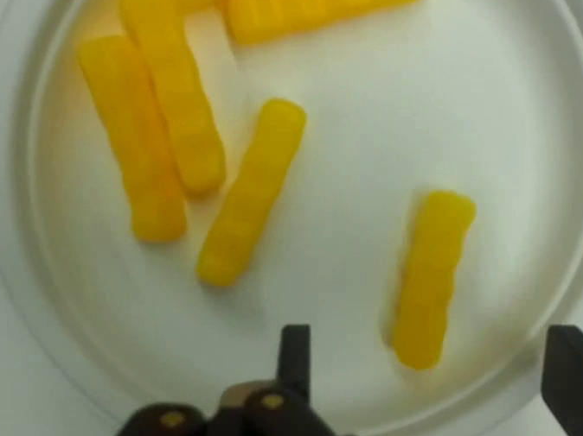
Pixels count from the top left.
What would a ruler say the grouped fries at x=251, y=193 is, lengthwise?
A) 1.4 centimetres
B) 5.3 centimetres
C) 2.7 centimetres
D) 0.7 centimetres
B)

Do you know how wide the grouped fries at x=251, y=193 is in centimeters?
1.2 centimetres

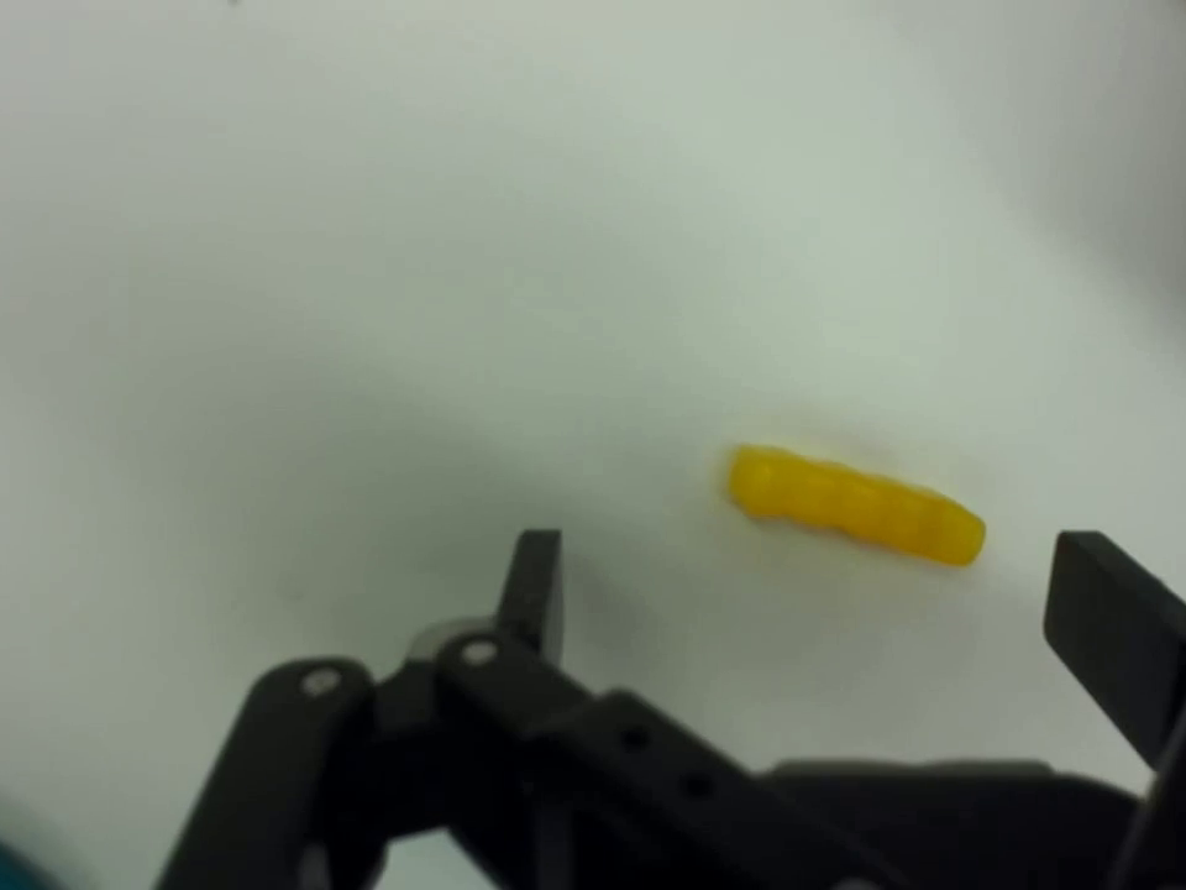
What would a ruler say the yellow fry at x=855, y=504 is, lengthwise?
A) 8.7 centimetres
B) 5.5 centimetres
B)

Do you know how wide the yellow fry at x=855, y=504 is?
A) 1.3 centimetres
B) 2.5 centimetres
A)

